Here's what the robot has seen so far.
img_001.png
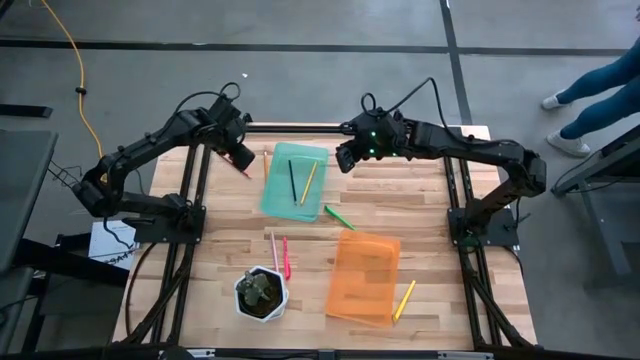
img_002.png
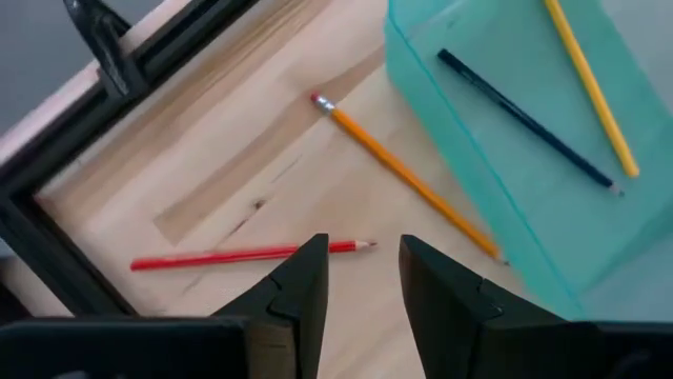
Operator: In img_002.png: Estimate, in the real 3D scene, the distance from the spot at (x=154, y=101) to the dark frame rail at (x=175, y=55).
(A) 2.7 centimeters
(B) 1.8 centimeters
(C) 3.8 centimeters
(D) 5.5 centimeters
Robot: (C)
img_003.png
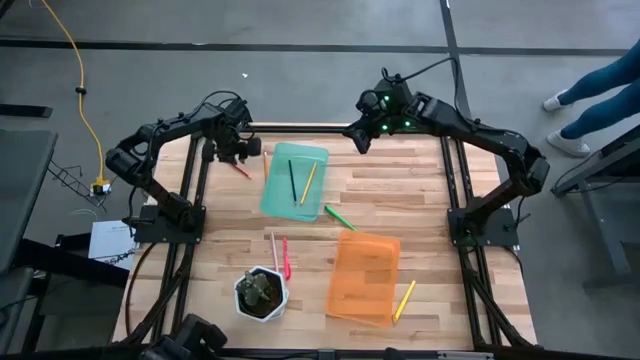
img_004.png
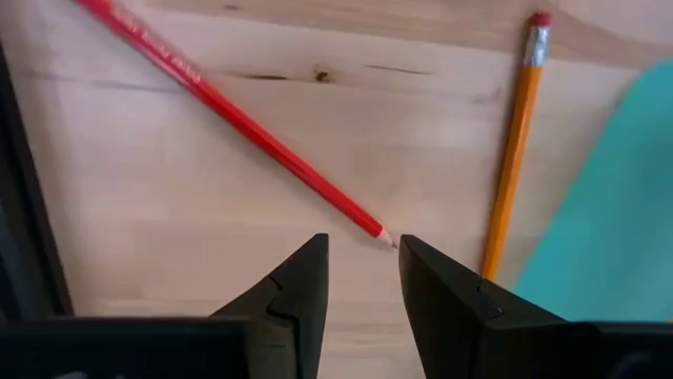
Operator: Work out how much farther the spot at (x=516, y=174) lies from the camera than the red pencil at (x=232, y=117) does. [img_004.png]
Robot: 2.2 centimeters.
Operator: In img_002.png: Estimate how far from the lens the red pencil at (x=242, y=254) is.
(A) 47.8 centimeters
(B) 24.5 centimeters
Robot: (B)
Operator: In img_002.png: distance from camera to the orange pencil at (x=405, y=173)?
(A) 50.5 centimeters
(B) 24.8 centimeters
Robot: (B)
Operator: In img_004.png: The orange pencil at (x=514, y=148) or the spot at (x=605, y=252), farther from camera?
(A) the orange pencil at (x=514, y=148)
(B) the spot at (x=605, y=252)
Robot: (B)
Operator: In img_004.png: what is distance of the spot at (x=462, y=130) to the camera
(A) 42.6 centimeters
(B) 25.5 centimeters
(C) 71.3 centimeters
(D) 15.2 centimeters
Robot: (D)
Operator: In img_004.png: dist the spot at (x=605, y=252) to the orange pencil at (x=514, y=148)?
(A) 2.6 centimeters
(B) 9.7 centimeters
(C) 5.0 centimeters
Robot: (B)
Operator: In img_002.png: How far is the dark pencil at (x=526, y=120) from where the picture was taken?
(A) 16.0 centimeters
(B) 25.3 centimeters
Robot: (B)
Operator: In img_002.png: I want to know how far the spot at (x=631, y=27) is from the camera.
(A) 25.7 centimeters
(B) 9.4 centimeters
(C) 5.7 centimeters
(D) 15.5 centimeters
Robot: (A)
